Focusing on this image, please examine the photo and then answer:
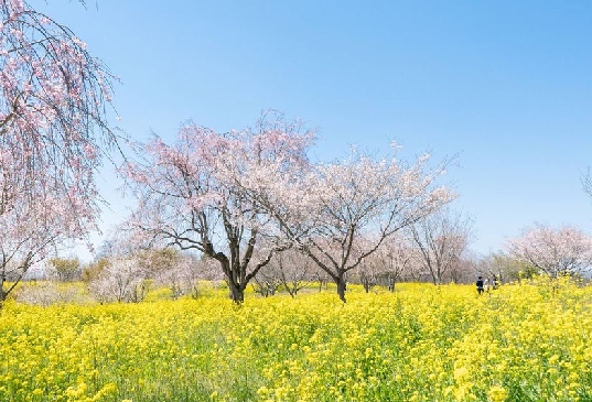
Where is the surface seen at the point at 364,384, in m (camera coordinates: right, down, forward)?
(0.46, 1.25, 3.79)

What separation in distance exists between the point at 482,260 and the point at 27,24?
77.6 ft

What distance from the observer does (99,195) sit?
4379 millimetres

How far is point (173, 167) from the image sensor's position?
954 centimetres

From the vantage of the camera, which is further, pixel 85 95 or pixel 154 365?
pixel 154 365

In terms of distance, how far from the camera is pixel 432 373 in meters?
3.70

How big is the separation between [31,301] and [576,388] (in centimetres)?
1657

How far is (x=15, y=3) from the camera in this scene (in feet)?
13.2

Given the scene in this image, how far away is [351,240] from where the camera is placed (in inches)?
396

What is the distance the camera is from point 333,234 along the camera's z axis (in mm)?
10796

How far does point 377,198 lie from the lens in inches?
426

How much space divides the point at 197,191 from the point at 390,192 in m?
3.76

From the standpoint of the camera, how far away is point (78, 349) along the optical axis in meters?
4.82

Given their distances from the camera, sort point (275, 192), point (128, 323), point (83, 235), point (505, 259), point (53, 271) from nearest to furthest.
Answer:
point (83, 235), point (128, 323), point (275, 192), point (53, 271), point (505, 259)

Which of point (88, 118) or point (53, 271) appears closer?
point (88, 118)

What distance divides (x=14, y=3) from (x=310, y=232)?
746cm

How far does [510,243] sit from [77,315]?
14.6 meters

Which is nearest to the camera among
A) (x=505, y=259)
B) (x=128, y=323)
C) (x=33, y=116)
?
(x=33, y=116)

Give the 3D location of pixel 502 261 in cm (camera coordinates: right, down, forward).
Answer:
(891, 260, 2454)

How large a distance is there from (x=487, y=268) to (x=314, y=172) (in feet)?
58.7

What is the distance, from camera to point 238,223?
10.3m

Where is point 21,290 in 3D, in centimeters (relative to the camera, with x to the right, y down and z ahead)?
(-901, 294, 1710)

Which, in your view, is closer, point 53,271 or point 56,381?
point 56,381
